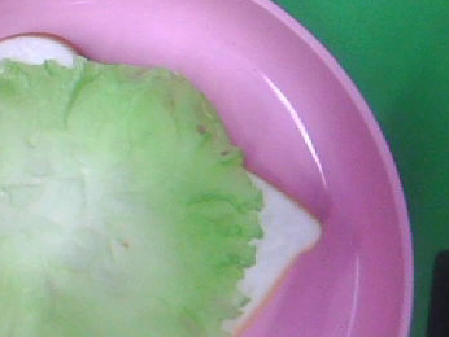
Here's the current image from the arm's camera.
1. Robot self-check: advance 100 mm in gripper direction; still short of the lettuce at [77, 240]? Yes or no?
No.
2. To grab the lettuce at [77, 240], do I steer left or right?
Left.
